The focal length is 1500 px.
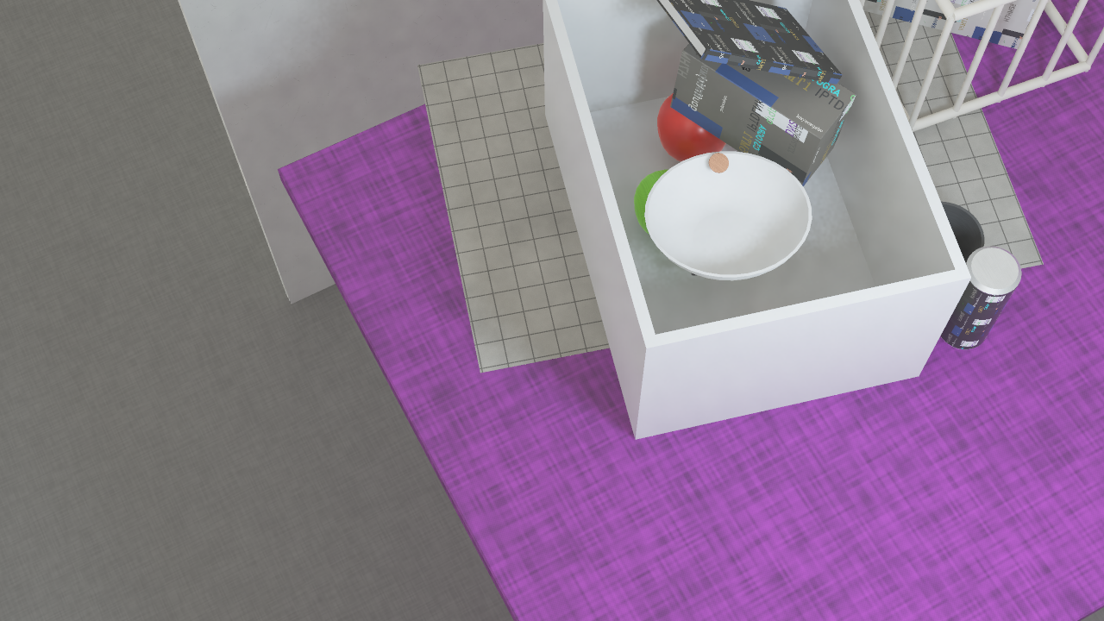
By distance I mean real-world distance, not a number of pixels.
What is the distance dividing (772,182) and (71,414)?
1348 millimetres

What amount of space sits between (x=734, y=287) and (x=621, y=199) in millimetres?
159

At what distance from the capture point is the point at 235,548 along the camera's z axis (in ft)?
7.423

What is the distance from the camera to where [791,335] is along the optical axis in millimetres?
1358

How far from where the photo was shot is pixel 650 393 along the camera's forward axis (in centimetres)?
140.6

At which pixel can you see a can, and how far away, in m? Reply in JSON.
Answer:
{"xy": [982, 297], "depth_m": 1.440}

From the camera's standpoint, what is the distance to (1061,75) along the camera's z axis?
1682 millimetres

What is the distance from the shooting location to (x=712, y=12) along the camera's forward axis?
56.94 inches

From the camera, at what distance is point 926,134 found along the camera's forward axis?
5.457 ft

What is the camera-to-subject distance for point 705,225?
4.841 feet

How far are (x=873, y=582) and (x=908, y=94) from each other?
569mm

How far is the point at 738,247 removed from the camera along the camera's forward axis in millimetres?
1456

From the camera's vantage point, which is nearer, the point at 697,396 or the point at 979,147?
the point at 697,396

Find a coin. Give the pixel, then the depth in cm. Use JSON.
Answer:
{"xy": [718, 162], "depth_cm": 147.9}

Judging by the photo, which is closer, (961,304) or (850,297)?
(850,297)

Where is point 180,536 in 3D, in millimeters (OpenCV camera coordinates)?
(-563, 342, 2271)

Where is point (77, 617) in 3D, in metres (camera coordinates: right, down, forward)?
(-0.703, 0.455, 2.217)

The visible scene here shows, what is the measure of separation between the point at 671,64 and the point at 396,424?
92.7 cm

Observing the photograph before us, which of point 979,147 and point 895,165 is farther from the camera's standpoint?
point 979,147
